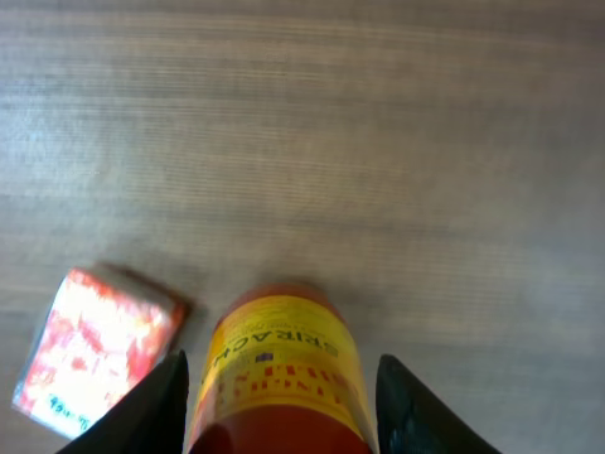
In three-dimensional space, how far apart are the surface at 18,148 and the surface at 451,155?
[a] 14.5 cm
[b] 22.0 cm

[b] 22.0 cm

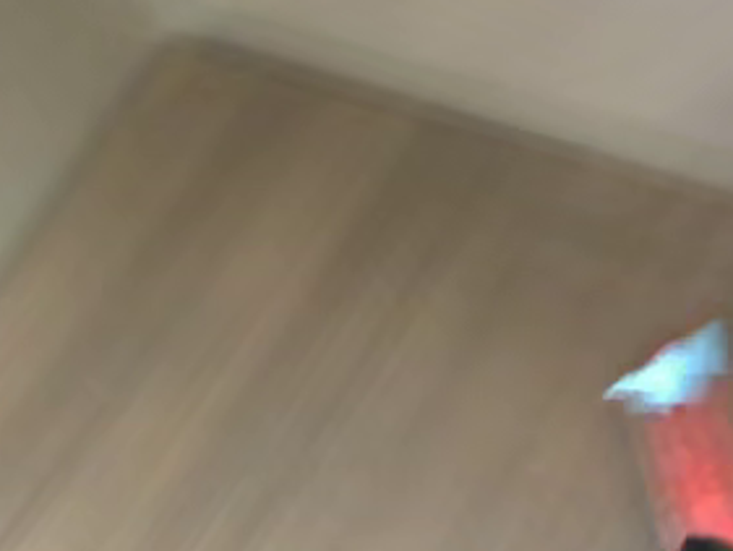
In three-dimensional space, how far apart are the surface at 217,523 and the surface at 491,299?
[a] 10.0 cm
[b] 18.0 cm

[b] 18.0 cm

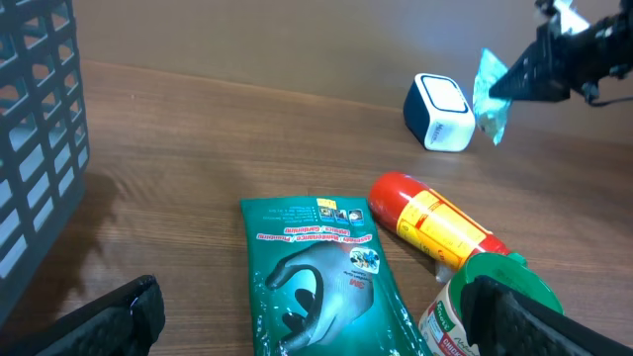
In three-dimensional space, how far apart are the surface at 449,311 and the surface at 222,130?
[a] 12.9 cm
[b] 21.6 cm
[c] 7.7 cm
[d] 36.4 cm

[d] 36.4 cm

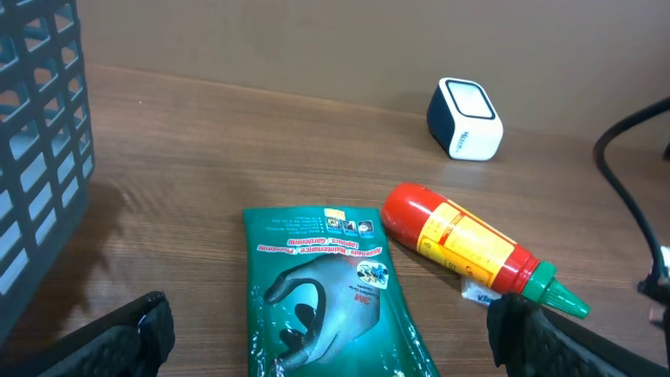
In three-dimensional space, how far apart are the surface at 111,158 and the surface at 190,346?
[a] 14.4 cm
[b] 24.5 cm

[b] 24.5 cm

